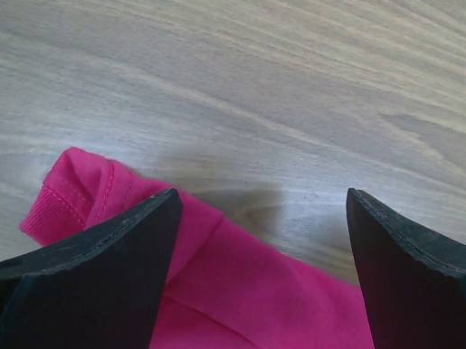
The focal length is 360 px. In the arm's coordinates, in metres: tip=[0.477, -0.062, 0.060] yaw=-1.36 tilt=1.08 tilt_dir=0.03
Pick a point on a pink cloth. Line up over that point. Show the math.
Pink cloth: at (244, 306)
Spot straight below the gripper: (242, 200)
Gap right in the picture ≈ -0.004 m
Gap up in the picture ≈ -0.048 m
Picture right, in the arm's axes = (cos(yaw), sin(yaw)) = (cos(-1.36), sin(-1.36)) = (0.209, -0.978)
Picture up, in the arm's axes = (-sin(yaw), cos(yaw)) = (0.978, 0.209)
Move = gap right × picture right + gap up × picture up = -0.004 × (0.209, -0.978) + (-0.048) × (0.978, 0.209) = (-0.048, -0.006) m
Goal = tip + move = (0.477, -0.062) + (-0.048, -0.006) = (0.429, -0.068) m
Length of the move = √((-0.048)² + (-0.006)²) = 0.048 m
Lined up before the move (within 0.02 m)? 0.048 ≥ 0.02, so no
